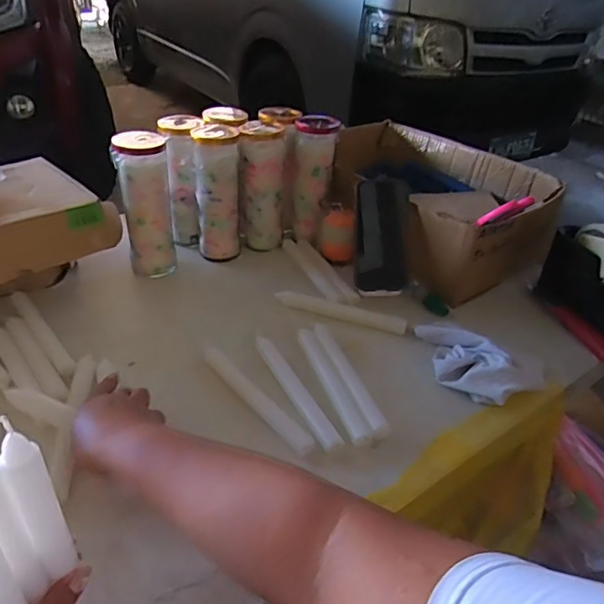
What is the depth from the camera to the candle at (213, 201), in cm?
83.3
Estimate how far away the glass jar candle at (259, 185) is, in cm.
89.6
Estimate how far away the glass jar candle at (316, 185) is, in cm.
87.6
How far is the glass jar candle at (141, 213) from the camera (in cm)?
78.6
